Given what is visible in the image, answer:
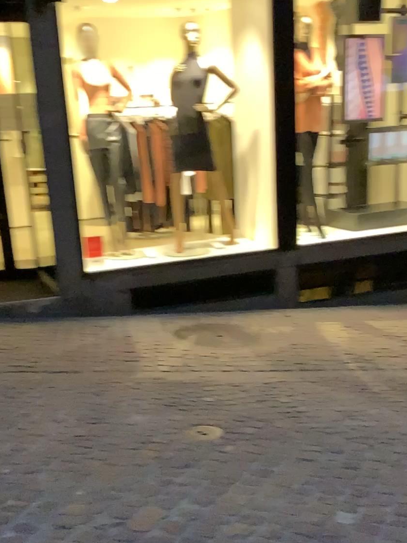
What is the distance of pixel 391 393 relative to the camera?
450cm

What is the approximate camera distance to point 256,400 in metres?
4.24

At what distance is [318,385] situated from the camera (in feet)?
15.1

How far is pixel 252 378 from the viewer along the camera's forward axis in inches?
185

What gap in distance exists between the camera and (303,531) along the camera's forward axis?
2.66m

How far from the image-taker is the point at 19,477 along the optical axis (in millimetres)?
3067

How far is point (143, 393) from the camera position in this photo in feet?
14.2
